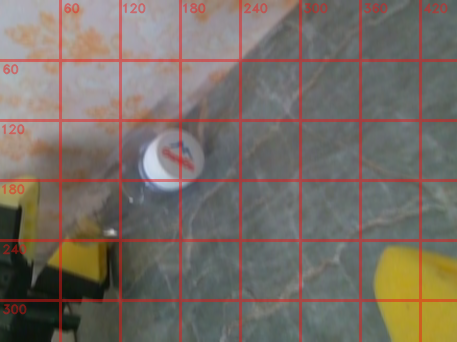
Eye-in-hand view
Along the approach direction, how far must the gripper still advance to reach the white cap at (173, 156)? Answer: 4.9 in in the pointing direction.
